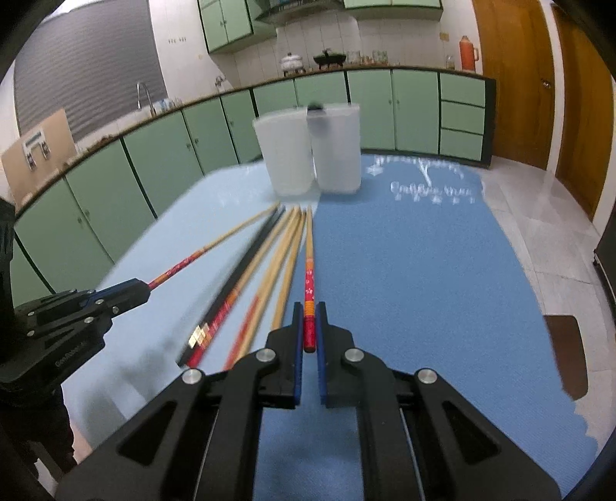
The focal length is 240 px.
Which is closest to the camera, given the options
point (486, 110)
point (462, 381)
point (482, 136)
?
point (462, 381)

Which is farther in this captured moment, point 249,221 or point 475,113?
point 475,113

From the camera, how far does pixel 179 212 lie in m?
0.402

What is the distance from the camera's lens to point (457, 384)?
122 mm

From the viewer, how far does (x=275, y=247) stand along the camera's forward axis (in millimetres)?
268

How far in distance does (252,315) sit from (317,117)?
9.67 inches

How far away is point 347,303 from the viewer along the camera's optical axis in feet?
0.644

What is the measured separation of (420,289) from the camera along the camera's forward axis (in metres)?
0.192

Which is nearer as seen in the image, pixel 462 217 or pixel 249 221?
pixel 462 217

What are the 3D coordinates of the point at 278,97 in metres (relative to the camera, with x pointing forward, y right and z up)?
(1.827, -0.282, 1.419)

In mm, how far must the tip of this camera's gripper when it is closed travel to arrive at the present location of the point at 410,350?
85

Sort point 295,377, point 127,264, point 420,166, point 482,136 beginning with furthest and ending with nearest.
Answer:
point 482,136
point 420,166
point 127,264
point 295,377

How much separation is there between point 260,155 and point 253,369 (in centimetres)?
244.2

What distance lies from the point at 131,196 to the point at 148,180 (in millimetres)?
162

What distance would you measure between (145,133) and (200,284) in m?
1.486

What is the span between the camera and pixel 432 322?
16.5 cm

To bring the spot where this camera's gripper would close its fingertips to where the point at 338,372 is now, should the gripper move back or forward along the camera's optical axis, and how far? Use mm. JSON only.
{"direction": "back", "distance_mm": 55}

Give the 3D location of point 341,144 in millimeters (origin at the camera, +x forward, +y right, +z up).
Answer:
(292, 44, 144)

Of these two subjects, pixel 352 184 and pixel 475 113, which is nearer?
pixel 352 184

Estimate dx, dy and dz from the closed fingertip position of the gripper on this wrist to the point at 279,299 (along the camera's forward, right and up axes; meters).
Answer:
(0.076, -0.027, -0.005)

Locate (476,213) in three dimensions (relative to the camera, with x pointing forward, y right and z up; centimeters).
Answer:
(25.8, 22.6, 5.3)

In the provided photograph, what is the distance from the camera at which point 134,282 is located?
0.496 feet

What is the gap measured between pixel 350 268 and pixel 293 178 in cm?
18.7

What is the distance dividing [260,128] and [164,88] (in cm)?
220.2

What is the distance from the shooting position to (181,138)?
4.422 feet

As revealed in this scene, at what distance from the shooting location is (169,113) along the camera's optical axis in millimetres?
1191

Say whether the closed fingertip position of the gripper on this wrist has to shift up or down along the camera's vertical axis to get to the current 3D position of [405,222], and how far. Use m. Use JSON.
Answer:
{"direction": "up", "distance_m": 0.072}
